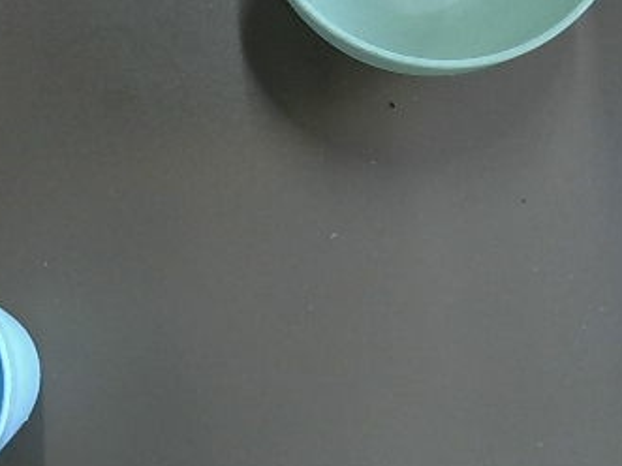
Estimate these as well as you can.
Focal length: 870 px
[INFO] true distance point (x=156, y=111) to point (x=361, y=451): 15.7 centimeters.
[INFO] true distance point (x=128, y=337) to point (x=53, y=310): 3.1 centimeters.
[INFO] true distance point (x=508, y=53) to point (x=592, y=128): 7.8 centimeters.
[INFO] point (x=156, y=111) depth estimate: 34.8 centimeters.
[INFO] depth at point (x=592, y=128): 36.0 centimeters.
